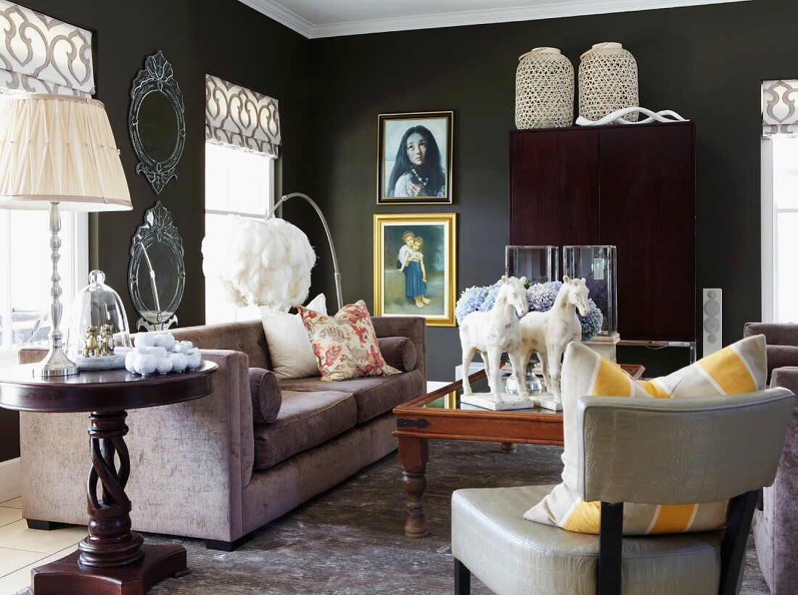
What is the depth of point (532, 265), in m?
5.145
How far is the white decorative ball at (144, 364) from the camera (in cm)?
264.8
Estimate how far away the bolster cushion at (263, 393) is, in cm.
334.6
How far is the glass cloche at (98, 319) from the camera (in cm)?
281.6
